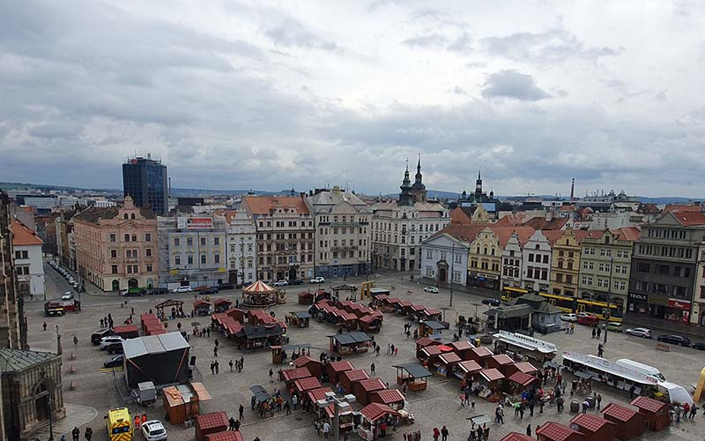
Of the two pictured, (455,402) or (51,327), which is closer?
(455,402)

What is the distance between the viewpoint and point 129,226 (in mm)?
77375

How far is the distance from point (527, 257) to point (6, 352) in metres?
68.6

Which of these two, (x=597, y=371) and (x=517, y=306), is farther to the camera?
(x=517, y=306)

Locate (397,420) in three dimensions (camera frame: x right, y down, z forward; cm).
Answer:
(307, 1378, 3206)

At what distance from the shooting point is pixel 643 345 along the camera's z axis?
52000mm

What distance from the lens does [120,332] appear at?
158 ft

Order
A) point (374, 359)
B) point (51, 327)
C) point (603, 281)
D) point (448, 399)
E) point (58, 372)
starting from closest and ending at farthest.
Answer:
point (58, 372), point (448, 399), point (374, 359), point (51, 327), point (603, 281)

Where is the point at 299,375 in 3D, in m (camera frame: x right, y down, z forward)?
(-4.24, 12.31, 36.97)

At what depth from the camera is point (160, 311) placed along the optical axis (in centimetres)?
5988

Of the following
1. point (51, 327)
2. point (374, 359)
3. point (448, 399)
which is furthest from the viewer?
point (51, 327)

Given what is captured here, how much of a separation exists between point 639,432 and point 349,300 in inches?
1651

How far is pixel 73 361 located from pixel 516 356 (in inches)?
1660

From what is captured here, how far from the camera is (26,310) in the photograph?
63.0 meters

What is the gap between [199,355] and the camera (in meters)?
45.7

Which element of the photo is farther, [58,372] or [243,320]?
[243,320]

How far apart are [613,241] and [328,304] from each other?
1630 inches

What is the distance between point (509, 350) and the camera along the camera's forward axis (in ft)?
155

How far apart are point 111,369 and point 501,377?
34.0 metres

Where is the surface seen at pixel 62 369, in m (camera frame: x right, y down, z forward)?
(-25.92, 13.25, 41.47)

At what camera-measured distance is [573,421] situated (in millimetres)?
29922

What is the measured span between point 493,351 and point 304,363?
20.3 m

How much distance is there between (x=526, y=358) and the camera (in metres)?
45.6
